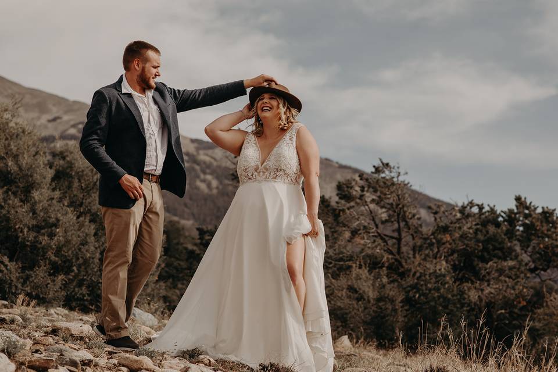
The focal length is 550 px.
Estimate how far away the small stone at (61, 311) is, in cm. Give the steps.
Edges: (51, 308), (69, 314)
Real span ≈ 29.8 cm
Span in the image = √((69 − 51)² + (314 − 308)²) = 19 px
Depth = focal length × real span ÷ span in the image = 550 × 29.8 ÷ 19 = 862.6 cm
